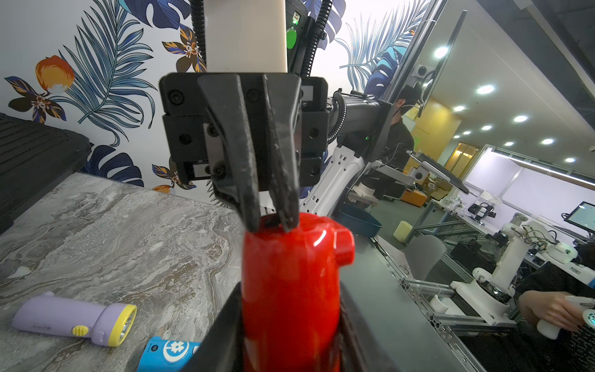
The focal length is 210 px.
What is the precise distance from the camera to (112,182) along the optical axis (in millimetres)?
556

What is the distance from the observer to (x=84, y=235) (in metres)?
0.399

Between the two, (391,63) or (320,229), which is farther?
(391,63)

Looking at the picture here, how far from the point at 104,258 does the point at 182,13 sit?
0.533 m

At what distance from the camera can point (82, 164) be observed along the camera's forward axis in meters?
0.533

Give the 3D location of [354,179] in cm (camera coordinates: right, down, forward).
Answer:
(13.5, 0.6, 46.1)

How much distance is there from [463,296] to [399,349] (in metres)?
0.429

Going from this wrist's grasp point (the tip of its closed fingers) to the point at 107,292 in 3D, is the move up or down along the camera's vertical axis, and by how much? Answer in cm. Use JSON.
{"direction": "down", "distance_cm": 12.9}

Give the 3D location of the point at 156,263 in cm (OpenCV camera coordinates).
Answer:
(-27.3, 16.6, 41.6)

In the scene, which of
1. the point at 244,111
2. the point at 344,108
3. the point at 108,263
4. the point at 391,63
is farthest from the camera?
the point at 391,63

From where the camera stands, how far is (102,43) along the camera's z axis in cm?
49.5

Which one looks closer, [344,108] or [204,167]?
[204,167]

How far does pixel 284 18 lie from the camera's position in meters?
0.122

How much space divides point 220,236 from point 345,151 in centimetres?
38.9

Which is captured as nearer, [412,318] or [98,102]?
[98,102]

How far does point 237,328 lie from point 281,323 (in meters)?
0.020

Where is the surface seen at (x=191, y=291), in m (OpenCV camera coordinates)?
(-0.196, 0.209, 0.400)

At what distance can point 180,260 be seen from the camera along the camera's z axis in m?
0.446

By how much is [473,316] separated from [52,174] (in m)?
1.158

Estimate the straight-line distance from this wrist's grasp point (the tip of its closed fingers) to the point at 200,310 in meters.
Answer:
0.375

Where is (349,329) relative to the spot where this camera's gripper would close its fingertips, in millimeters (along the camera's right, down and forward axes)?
(19, -3, -26)

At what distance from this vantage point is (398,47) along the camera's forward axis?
63.6cm

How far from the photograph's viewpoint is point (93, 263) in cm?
36.6

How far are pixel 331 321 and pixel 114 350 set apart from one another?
38.2 centimetres

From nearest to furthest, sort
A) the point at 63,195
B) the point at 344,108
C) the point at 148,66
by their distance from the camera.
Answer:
the point at 344,108
the point at 63,195
the point at 148,66

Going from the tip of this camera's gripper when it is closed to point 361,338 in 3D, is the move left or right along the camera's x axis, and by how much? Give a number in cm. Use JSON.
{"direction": "right", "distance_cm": 2.1}

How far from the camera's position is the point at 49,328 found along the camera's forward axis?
0.264 meters
